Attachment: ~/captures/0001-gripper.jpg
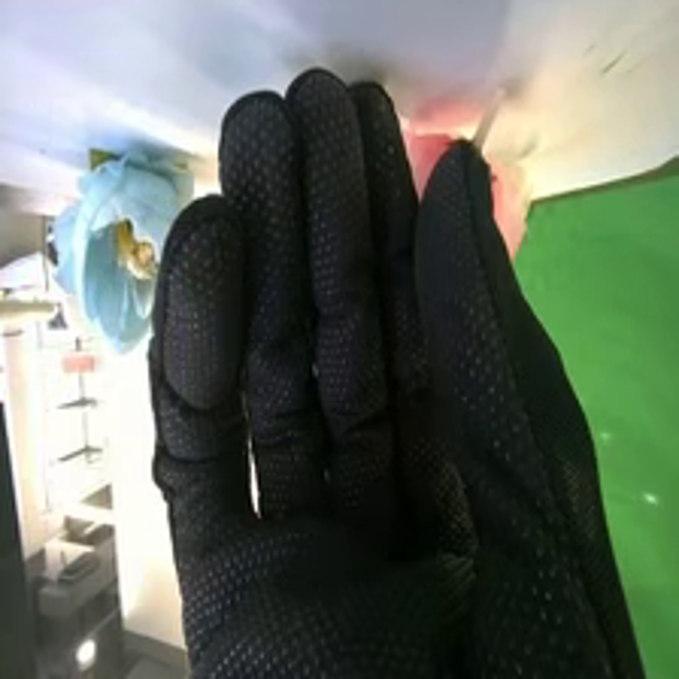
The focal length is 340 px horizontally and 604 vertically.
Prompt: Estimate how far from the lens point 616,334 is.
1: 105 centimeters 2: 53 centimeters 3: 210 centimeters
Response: 1

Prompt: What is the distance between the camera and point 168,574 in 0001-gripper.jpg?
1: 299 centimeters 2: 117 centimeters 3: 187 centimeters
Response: 1

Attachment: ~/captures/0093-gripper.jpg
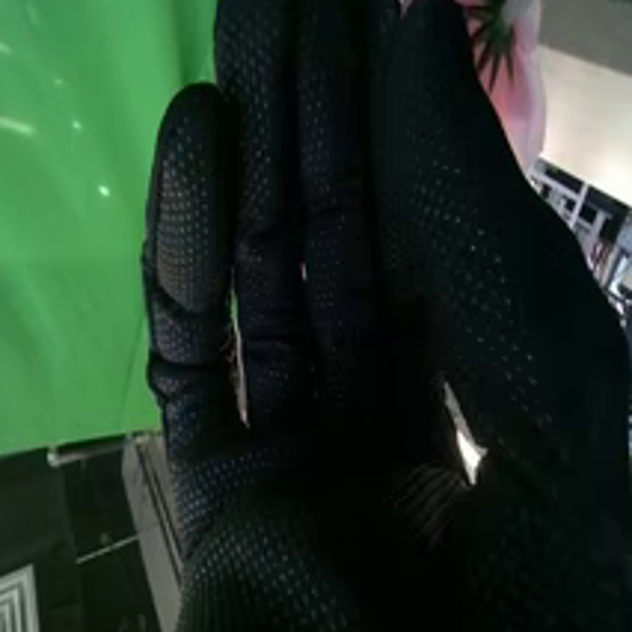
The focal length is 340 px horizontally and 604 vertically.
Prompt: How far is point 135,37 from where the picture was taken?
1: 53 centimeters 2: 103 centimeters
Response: 2

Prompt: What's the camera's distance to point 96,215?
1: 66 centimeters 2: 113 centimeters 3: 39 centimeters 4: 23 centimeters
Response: 2

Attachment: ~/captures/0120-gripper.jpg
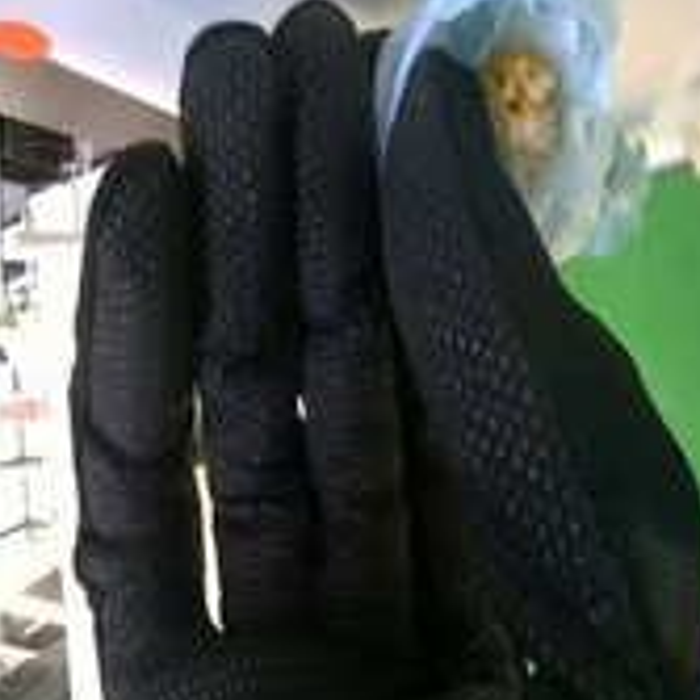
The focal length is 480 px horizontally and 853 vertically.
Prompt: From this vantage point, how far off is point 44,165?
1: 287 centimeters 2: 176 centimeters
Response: 2

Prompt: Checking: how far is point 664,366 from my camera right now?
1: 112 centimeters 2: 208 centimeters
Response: 1

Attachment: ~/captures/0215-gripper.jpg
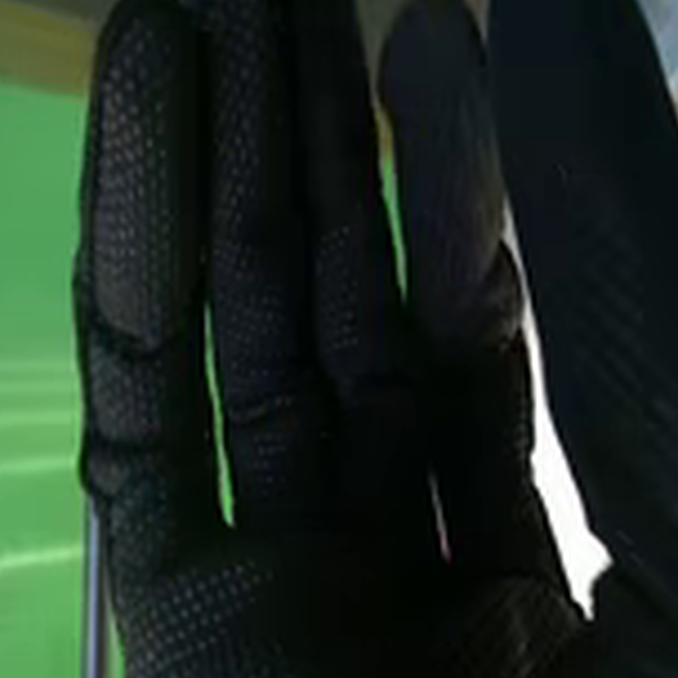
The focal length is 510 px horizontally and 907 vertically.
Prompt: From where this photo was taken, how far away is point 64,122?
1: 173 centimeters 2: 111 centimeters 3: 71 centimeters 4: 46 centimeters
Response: 2

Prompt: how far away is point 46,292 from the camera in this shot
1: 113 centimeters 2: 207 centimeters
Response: 1

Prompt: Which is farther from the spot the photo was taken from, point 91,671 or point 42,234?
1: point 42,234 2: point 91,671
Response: 1

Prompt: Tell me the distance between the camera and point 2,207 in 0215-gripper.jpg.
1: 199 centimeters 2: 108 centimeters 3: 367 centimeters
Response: 2

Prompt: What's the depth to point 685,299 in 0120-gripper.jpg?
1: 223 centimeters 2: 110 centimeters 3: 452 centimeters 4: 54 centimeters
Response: 2

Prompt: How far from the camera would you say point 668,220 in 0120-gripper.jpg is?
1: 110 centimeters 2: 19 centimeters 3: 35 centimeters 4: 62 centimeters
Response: 1

